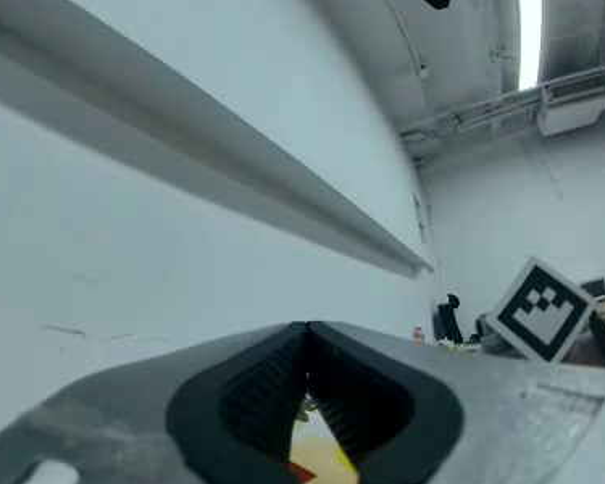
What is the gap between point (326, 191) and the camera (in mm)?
870

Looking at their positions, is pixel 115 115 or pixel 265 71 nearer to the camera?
pixel 115 115

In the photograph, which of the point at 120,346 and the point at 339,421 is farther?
the point at 120,346

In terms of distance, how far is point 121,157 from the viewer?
0.421 metres

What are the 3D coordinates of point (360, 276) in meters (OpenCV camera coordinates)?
(0.316, 0.194, 1.327)

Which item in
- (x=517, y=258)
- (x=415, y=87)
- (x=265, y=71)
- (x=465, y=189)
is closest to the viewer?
(x=265, y=71)

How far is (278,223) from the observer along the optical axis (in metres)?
0.826

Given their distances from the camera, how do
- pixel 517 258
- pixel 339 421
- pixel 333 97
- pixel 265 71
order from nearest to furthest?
pixel 339 421 → pixel 265 71 → pixel 333 97 → pixel 517 258

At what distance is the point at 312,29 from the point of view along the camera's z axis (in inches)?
40.05

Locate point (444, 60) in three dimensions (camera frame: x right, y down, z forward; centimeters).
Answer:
(143.5, -173.7, 178.5)

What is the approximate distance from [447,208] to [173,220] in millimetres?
3378

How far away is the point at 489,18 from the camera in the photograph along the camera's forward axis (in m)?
1.264

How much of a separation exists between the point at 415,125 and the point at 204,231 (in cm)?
283.4

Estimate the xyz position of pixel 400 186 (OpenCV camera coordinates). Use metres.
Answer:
(0.842, -0.457, 1.946)

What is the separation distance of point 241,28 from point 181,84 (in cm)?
34.8

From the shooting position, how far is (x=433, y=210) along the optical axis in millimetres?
3110

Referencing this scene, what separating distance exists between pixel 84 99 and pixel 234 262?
0.530 m

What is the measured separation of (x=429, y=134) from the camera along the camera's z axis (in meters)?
2.636

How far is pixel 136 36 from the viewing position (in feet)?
0.949

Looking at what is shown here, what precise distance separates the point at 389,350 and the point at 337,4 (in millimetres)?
2161

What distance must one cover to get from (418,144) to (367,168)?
7.292 ft

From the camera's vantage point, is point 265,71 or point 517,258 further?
point 517,258

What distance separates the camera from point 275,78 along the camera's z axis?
2.114 feet
